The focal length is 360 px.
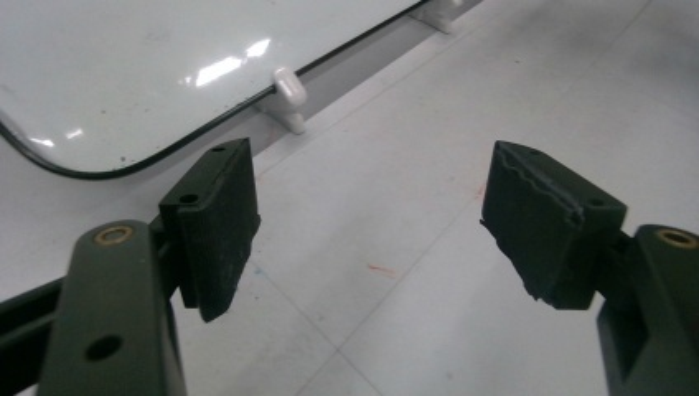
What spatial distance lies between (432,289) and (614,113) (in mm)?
216

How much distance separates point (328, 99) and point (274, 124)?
42 millimetres

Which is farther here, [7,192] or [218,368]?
[7,192]

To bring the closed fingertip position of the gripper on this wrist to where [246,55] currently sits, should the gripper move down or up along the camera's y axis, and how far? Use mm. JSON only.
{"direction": "up", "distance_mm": 69}

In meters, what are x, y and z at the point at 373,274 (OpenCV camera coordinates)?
(0.011, 0.037, 0.173)

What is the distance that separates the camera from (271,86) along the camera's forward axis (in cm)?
19.1

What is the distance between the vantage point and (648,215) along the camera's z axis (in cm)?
21.5

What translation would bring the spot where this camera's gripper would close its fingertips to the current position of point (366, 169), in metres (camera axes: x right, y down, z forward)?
(0.005, -0.012, 0.101)

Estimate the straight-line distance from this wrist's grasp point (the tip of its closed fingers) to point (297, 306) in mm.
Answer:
79

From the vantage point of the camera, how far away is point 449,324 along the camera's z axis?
0.163 m

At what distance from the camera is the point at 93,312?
5.6cm

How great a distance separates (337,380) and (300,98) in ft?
0.456

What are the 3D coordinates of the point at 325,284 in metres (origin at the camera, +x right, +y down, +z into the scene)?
(-0.011, 0.040, 0.167)

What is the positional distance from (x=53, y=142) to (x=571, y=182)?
6.98 inches

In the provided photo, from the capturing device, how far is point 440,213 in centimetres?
19.7

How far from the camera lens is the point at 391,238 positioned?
0.607ft

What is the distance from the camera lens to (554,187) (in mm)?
84

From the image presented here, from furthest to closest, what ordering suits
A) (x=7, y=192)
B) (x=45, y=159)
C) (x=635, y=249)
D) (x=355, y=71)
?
(x=355, y=71), (x=7, y=192), (x=45, y=159), (x=635, y=249)

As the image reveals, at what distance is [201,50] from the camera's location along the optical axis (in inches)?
6.76

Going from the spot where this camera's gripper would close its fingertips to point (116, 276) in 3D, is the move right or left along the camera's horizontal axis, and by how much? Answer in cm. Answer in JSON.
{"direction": "left", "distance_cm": 4.6}

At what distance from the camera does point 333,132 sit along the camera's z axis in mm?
222

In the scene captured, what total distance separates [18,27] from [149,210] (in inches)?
3.39

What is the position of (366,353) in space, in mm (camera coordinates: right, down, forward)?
(7, 66, 152)

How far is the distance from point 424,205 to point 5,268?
0.649ft

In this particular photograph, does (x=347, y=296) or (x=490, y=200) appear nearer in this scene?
(x=490, y=200)

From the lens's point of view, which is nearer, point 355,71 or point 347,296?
point 347,296

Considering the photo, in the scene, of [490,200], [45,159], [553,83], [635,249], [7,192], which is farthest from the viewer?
[553,83]
